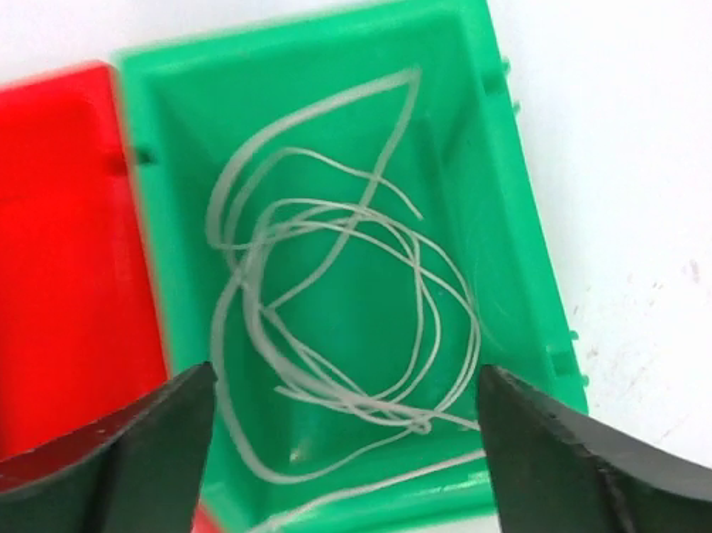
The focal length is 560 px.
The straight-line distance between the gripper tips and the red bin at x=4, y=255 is 18.6 cm.
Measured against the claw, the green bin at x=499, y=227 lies right.
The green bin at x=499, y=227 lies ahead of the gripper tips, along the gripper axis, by 5.0 cm.
